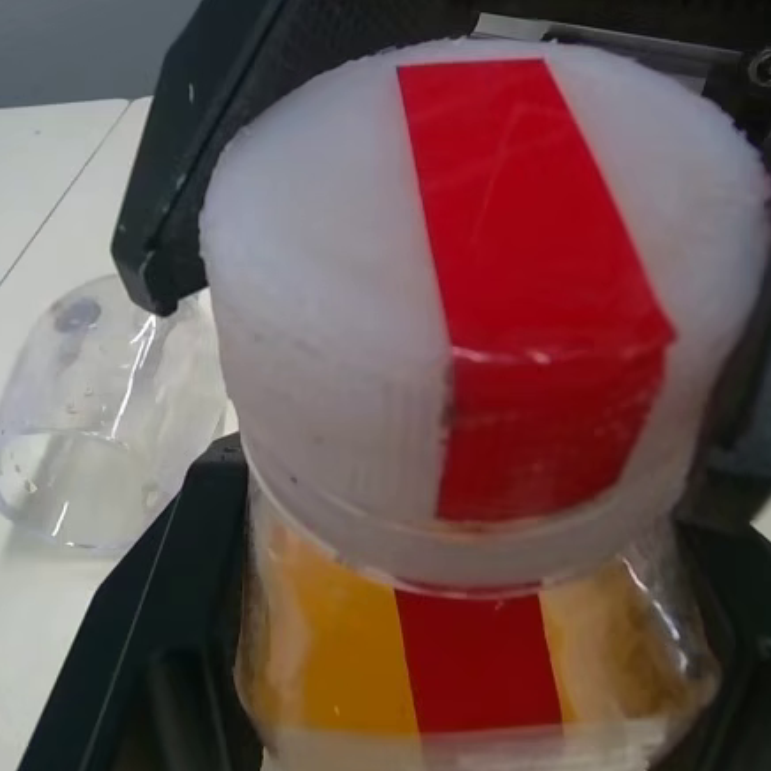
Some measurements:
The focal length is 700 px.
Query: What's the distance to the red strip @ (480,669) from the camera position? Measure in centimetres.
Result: 6 cm
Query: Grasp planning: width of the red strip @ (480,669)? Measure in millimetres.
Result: 12 mm
